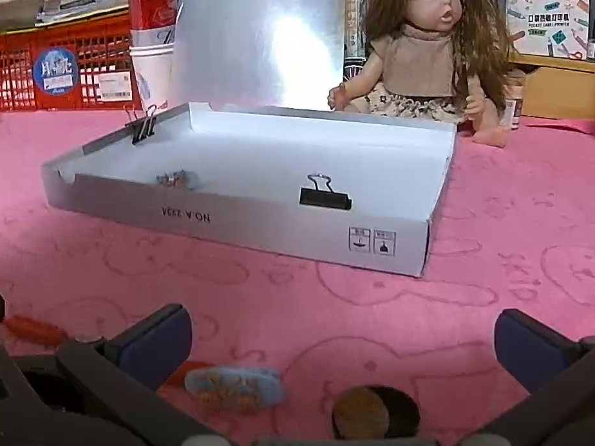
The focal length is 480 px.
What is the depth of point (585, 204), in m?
0.37
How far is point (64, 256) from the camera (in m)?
0.27
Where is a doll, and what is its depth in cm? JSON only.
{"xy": [433, 26], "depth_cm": 51.0}
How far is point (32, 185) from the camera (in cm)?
37.9
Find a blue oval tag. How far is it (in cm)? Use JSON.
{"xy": [57, 75], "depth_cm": 65.9}
